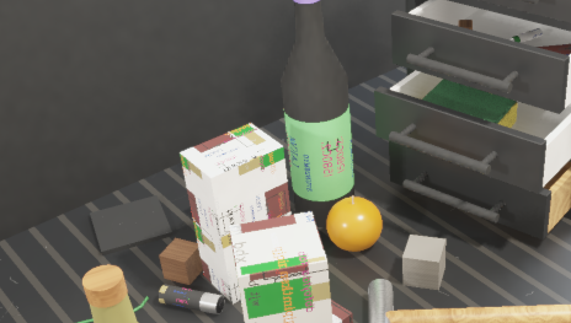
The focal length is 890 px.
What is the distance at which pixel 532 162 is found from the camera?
927 millimetres

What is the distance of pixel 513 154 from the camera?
36.93 inches

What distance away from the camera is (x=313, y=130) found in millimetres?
1012

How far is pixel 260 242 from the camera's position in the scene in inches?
28.98

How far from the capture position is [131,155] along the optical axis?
1.36m

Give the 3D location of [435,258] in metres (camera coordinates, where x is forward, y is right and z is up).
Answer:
(0.956, 0.163, -0.106)

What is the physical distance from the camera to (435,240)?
0.98 meters

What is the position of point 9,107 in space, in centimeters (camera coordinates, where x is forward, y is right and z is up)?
(121.5, -36.1, 7.0)

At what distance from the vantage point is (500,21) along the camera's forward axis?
3.655 ft

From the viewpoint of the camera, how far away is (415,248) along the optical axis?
97.3cm

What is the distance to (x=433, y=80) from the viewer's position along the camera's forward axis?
111.5 centimetres

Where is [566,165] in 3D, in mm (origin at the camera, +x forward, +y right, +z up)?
(1120, 363, -4)
